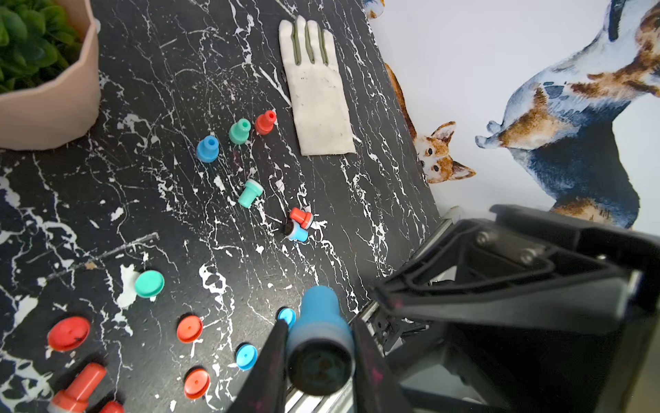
**Figure out the depth difference between the point at (x=279, y=207) and the closer blue stamp at (x=317, y=314)**
10.6 inches

**Figure out the depth difference between the point at (x=255, y=227) and the closer point at (x=176, y=197)**
2.0 inches

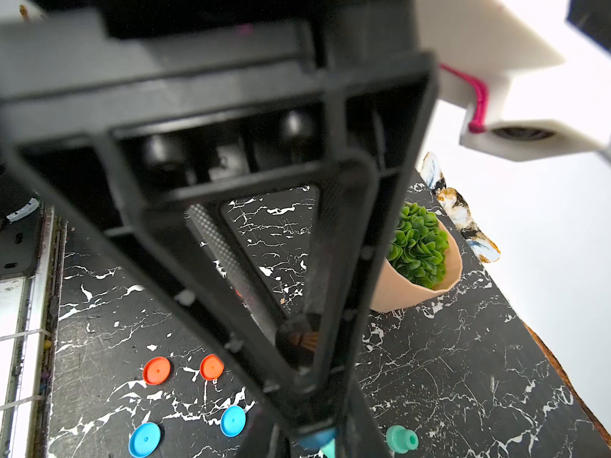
**Figure out the depth difference between the point at (x=469, y=199) and the closer point at (x=401, y=192)**
20.6 inches

**Figure out the depth difference between the point at (x=567, y=410) and the closer point at (x=406, y=294)**
3.3 inches

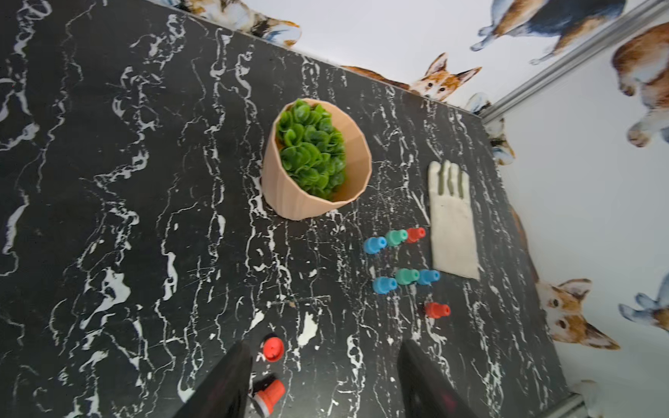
**Figure out the depth difference between the point at (x=631, y=4) and the closer point at (x=107, y=186)**
9.9 inches

